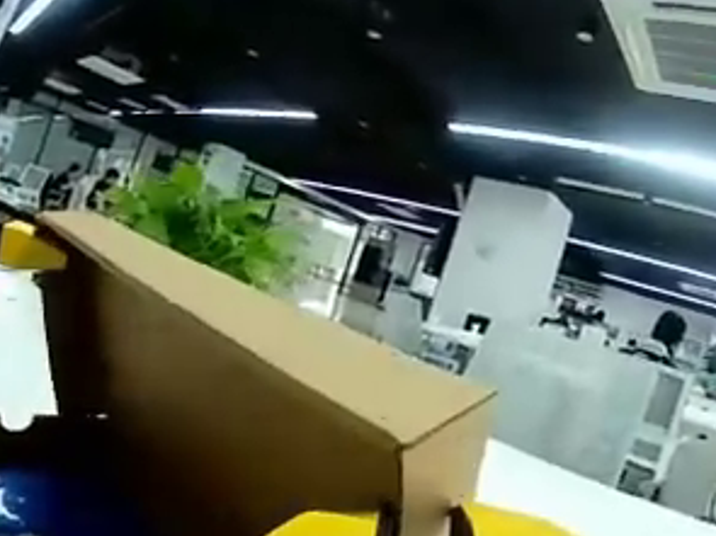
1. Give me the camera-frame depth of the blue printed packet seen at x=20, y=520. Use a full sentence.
The distance between the lens and the blue printed packet seen at x=20, y=520 is 22.2 cm.
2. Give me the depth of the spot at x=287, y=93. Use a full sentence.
The distance between the lens and the spot at x=287, y=93 is 490.3 cm.
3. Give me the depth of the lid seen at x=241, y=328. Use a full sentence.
The distance between the lens and the lid seen at x=241, y=328 is 14.4 cm.
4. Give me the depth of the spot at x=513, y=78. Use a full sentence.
The distance between the lens and the spot at x=513, y=78 is 328.1 cm.
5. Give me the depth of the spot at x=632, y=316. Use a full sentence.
The distance between the lens and the spot at x=632, y=316 is 494.8 cm.
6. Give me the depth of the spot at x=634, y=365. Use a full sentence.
The distance between the lens and the spot at x=634, y=365 is 102.3 cm.
